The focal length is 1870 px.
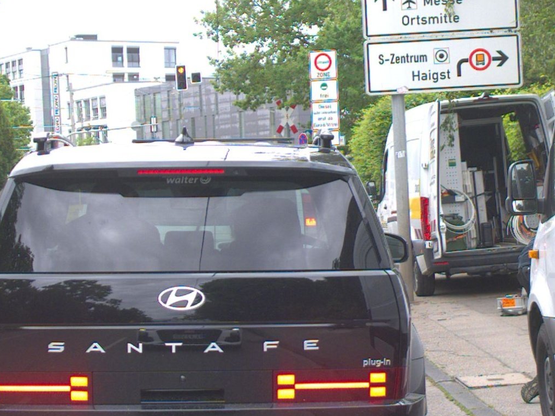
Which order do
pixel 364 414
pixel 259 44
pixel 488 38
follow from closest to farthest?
1. pixel 364 414
2. pixel 488 38
3. pixel 259 44

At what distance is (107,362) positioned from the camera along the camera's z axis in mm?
6643

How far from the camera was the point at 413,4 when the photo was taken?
24.1m

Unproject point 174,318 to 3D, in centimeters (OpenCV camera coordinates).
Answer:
(-36, 39, 660)

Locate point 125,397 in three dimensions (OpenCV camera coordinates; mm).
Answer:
(-554, 685, 6777)

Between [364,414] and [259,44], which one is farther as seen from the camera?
[259,44]

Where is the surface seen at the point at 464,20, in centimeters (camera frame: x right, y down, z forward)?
(240, -238, 2401)

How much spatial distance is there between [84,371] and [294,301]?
81cm

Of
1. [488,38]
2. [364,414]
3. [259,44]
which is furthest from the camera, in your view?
[259,44]

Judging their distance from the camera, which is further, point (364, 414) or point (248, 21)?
point (248, 21)

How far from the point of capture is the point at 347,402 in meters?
6.68

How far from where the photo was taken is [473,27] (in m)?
24.0

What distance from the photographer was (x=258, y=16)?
63.4 meters

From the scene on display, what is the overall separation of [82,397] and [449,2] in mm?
17940

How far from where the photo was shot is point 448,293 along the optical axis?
25.3 meters

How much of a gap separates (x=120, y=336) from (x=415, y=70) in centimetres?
1780

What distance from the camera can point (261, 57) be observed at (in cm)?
6543

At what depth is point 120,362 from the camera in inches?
262

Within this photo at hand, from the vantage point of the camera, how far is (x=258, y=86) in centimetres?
6622

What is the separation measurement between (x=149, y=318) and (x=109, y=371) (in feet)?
0.78

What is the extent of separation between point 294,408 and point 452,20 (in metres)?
17.7

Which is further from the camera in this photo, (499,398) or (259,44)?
(259,44)

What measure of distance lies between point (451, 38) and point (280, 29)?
130 feet
